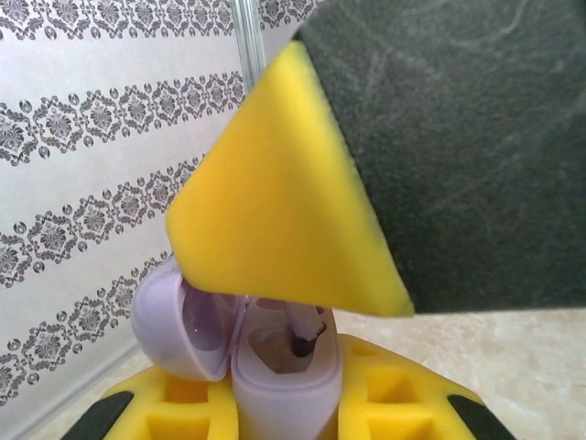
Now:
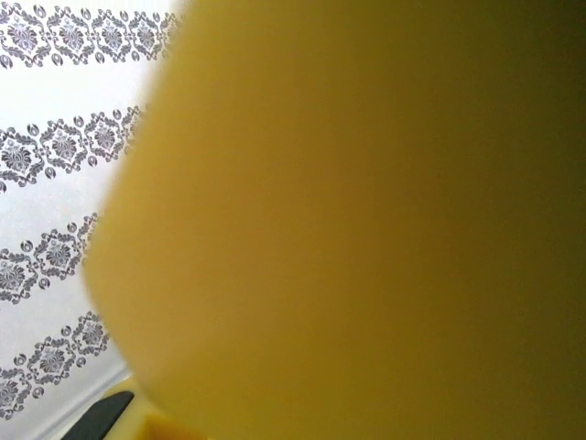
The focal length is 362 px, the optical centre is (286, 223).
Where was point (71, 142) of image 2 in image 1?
[66, 121]
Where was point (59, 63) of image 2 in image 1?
[53, 35]
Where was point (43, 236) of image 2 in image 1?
[37, 218]
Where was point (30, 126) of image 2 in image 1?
[23, 102]
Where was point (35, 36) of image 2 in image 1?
[26, 6]
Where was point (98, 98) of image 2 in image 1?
[94, 75]
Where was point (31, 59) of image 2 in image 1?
[22, 30]
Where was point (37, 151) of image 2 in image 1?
[31, 129]
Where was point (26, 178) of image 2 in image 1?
[18, 157]
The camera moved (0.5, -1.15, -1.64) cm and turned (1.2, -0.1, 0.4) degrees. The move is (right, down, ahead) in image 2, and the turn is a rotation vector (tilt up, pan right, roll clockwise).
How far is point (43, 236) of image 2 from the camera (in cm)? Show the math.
Same point in image 1: (37, 218)
Lens distortion: small
With the camera's turn undone = (37, 218) rotated by (-1.2, 0.1, -0.4) degrees = (38, 227)
Parallax in y = 227 − 236 = -9 px, too small to triangulate
Depth ≈ 46.8 cm
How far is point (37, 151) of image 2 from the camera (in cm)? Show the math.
Same point in image 1: (31, 129)
Lens distortion: small
With the camera's turn undone = (31, 129) rotated by (-1.2, 0.1, -0.4) degrees = (33, 139)
Parallax in y = 139 − 151 = -12 px
Pixels from centre = 139 − 223 = -84 px
Depth = (focal length × move down − pixels from centre × move ahead) ÷ parallax = (362 × (-1.15) − (-84) × (-1.64)) ÷ (-12) = (-416.3 − 137.76) ÷ (-12) = -554.06 ÷ (-12) = 46.2 cm
